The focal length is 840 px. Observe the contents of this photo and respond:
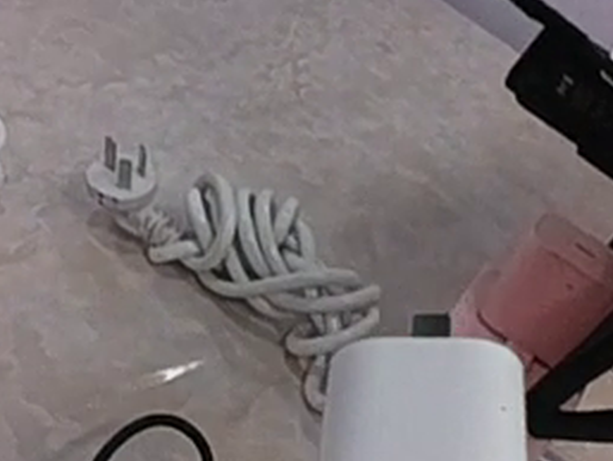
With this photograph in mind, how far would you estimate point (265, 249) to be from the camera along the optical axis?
15.33 inches

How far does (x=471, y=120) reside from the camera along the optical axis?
655 millimetres

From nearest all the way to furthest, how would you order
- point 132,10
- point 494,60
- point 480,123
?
point 132,10 → point 480,123 → point 494,60

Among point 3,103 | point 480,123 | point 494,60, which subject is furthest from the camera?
point 494,60

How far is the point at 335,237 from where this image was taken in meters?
0.476

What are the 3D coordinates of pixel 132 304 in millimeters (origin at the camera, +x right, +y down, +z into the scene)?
(-81, 34, 384)

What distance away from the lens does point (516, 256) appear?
0.974 ft

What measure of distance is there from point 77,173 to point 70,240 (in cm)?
5.3

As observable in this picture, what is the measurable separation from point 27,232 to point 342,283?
155 millimetres

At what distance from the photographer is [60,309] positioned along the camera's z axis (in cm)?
36.7

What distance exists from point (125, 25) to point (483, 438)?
54.2 centimetres

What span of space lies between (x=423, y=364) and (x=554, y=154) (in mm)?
592

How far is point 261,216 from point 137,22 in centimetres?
26.4

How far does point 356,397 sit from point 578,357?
0.185 meters

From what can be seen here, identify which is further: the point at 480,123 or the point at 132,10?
the point at 480,123

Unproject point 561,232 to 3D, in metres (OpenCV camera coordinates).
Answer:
(0.091, 0.001, 0.292)

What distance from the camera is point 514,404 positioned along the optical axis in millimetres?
100

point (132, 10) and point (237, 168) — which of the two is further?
point (132, 10)

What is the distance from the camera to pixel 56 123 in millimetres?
469

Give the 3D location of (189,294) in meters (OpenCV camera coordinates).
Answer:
(-0.056, 0.031, 0.401)

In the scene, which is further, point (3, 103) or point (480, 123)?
point (480, 123)

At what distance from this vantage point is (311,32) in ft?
2.228

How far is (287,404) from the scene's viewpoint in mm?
369
